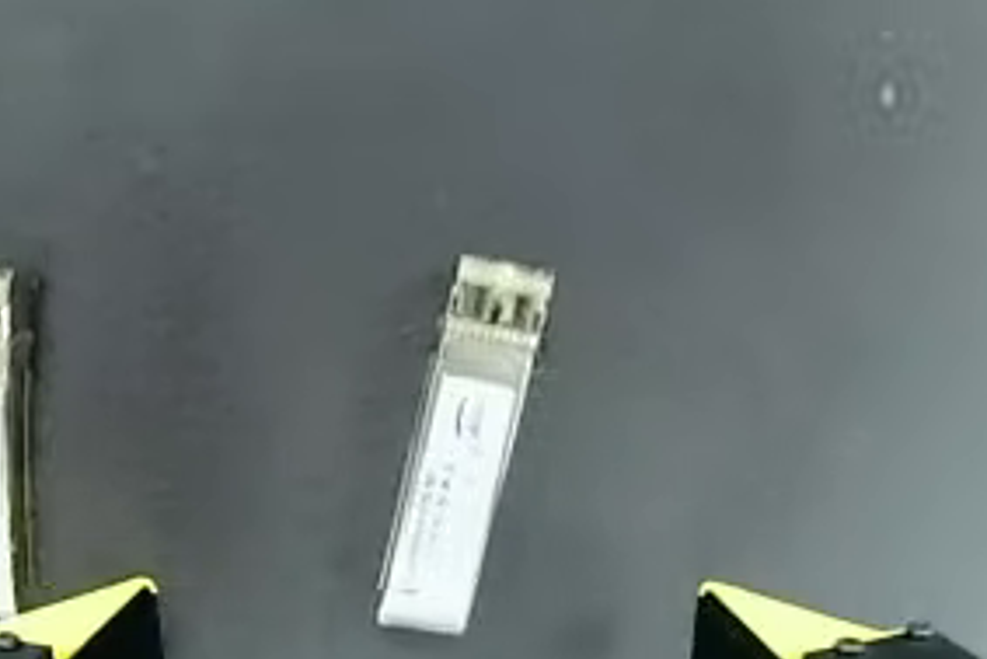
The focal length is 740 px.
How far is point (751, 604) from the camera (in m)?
0.094
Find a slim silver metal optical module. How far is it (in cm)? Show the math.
Location: (496, 308)
Opposite edges: (416, 436), (507, 459)
Size in the image = √((507 - 416)² + (459 - 436)²) = 94 px
Physical size ≈ 1.4 cm
Depth = focal length · physical size / size in the image = 740 · 1.4 / 94 = 11.0 cm
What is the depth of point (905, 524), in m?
0.120
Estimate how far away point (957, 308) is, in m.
0.120
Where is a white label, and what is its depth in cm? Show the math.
Location: (448, 503)
Opposite edges: (407, 495), (488, 514)
Size in the image = √((488 - 407)² + (514 - 495)²) = 83 px
Physical size ≈ 1.3 cm
Depth = focal length · physical size / size in the image = 740 · 1.3 / 83 = 11.6 cm
